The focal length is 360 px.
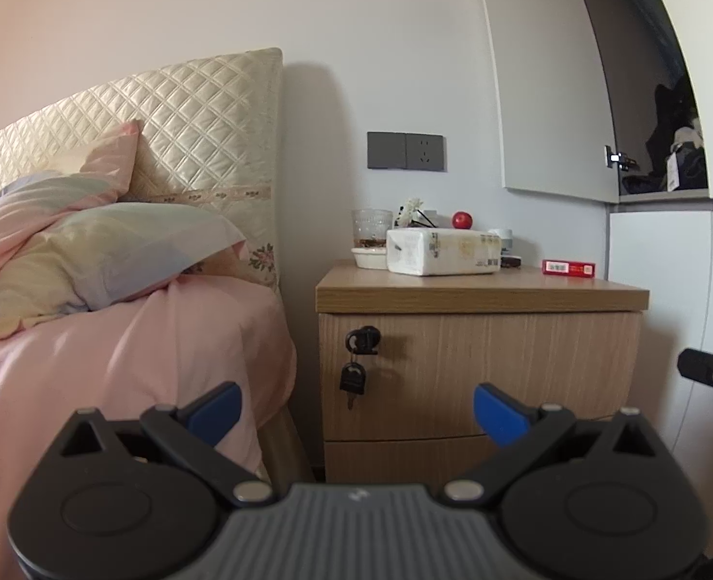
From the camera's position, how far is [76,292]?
0.286 metres

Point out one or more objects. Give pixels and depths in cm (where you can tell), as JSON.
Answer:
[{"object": "key", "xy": [353, 378], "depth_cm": 34.1}, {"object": "wooden nightstand", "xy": [480, 361], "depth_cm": 35.9}, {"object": "glass", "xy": [372, 226]}, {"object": "red ball", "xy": [461, 219], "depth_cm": 50.8}]

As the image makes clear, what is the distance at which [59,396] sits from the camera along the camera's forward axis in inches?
6.07

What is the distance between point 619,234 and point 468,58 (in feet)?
1.936

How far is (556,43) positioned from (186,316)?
1.054 m

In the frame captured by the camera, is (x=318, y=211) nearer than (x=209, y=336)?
No

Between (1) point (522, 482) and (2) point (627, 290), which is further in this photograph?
(2) point (627, 290)

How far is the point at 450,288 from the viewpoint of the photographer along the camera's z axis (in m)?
0.340

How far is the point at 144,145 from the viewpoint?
0.610 meters

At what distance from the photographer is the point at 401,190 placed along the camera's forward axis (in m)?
0.777

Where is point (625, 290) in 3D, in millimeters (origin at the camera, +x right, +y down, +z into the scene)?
(319, -3, 340)

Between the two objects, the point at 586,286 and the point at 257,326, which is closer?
the point at 586,286

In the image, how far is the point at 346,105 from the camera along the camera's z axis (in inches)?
29.36

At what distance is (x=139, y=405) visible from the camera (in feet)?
0.662

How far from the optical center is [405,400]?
36.4 centimetres

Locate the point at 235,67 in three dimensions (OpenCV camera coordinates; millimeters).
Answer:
(-252, -467, 617)

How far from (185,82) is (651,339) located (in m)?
1.180

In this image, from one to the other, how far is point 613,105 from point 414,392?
0.969 m
